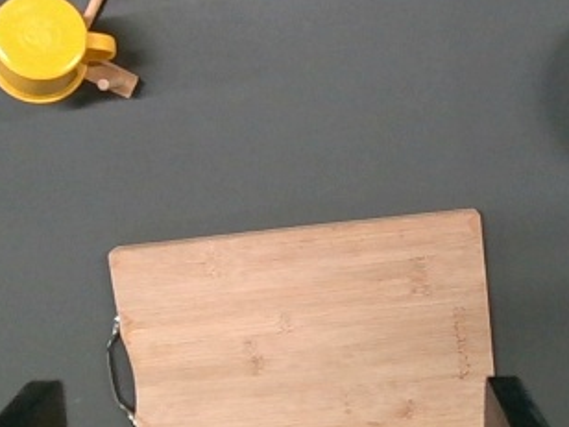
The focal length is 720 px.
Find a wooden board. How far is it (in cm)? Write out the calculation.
Pixel: (311, 353)
Edge pixels: (134, 373), (490, 335)
Apparent span = √((490 − 134)² + (373 − 335)²) = 358 px
Actual span ≈ 32.6 cm
Depth = focal length × actual span ÷ apparent span = 720 × 32.6 ÷ 358 = 65.6 cm
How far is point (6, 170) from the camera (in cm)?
64.5
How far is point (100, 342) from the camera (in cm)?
66.3
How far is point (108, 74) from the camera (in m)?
0.60
